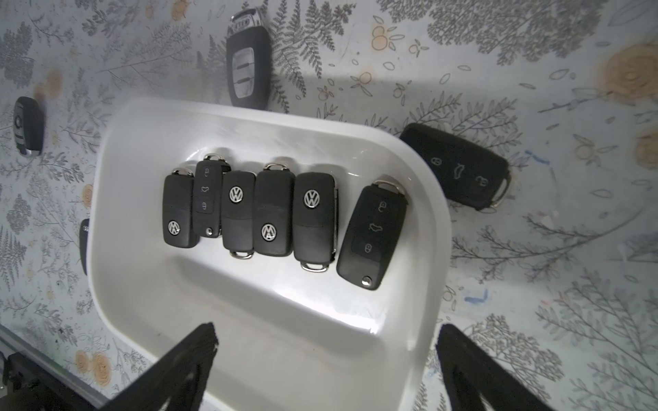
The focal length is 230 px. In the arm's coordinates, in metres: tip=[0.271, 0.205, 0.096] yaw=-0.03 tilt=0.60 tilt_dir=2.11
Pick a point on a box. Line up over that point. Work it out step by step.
Box: at (117, 149)
Where the gripper would land: (360, 288)
Error right in the picture ~ -0.180 m
Error up in the picture ~ 0.093 m
Picture right, in the arm's axes = (cos(yaw), sin(yaw)) = (cos(-0.03), sin(-0.03)) = (1.000, -0.030)
Picture up, in the arm's axes = (-sin(yaw), cos(yaw)) = (0.030, 1.000)
Move = error right * picture right + error up * picture up = -0.180 * (1.000, -0.030) + 0.093 * (0.030, 1.000) = (-0.177, 0.098) m
New position = tip + move = (0.271, 0.205) + (-0.177, 0.098) = (0.094, 0.303) m
Distance to move = sqrt((-0.177)**2 + 0.098**2) = 0.202 m
Lined up to begin with (within 0.02 m)? 0.202 >= 0.02, so no
